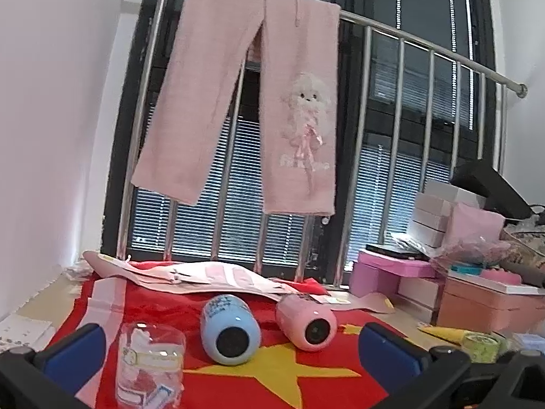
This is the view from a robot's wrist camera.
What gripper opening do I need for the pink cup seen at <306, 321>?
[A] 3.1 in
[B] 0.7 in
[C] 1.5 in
[A]
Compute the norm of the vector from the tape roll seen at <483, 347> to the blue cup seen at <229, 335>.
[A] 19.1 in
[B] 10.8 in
[A]
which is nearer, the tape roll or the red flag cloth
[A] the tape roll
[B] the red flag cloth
[B]
